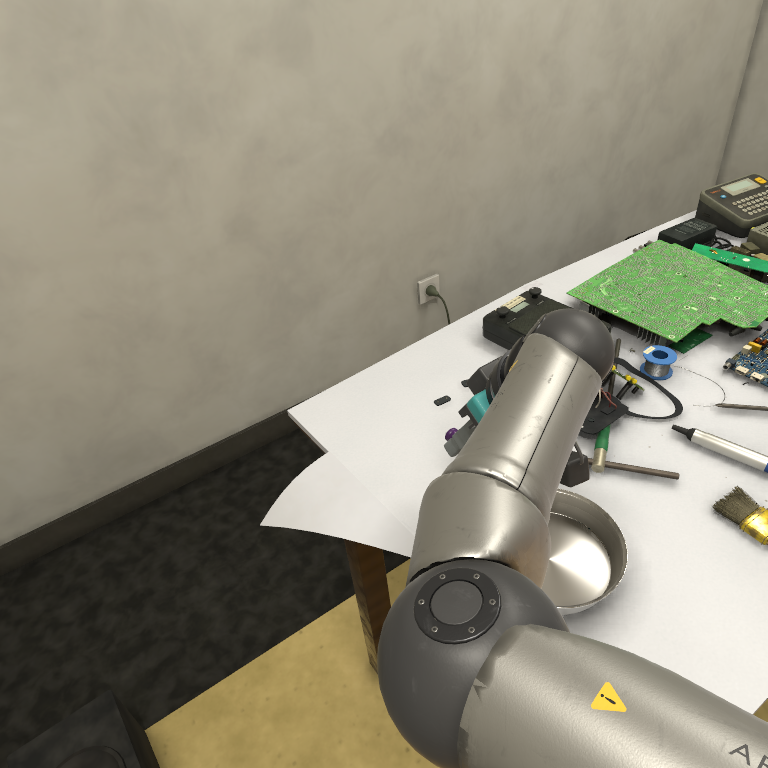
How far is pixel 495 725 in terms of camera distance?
223mm

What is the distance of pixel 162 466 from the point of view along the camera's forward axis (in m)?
1.76

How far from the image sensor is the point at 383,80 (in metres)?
1.56

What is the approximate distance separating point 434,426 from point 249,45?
102.4 centimetres

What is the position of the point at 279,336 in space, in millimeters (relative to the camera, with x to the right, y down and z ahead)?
(-307, -140, 1772)

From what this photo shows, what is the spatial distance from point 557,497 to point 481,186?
4.824 ft

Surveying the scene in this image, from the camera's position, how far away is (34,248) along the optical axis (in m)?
1.30

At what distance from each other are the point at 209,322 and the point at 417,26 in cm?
93.6

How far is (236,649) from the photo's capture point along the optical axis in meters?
1.40

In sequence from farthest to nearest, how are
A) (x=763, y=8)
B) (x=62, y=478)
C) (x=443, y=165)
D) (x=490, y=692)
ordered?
(x=763, y=8), (x=443, y=165), (x=62, y=478), (x=490, y=692)

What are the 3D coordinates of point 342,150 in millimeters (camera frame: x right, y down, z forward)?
(-110, -618, 1595)

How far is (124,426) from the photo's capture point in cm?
162.7

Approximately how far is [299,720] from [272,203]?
1.21 m

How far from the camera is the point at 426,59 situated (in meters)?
1.60

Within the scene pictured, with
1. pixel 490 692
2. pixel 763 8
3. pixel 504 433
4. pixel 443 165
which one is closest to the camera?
pixel 490 692

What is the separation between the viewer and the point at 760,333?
3.076ft

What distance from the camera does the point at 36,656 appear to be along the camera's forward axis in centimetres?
143.1

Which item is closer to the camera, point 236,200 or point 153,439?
point 236,200

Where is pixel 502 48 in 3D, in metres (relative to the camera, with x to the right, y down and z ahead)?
(0.339, -0.959, 1.724)

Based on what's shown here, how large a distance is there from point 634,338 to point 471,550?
774mm

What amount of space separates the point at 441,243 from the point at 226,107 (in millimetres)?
815

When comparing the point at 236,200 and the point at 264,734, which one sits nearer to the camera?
the point at 264,734

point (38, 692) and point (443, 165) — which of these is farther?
point (443, 165)
